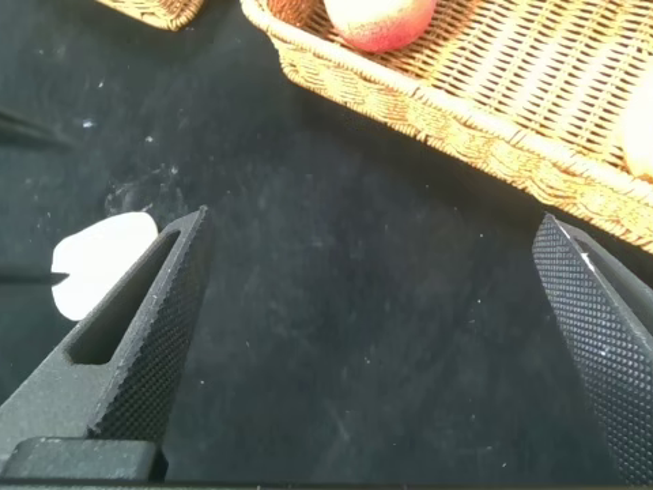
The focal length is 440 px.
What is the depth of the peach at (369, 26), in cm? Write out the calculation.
Physical size ≈ 5.8 cm
Edge pixels: (335, 26), (427, 26)
Size in pixels = 427 - 335 = 92 px
Distance from the camera = focal length * physical size / size in pixels = 440 * 5.8 / 92 = 27.7 cm
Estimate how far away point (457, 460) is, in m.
0.250
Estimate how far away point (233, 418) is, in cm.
28.9
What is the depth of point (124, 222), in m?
0.319
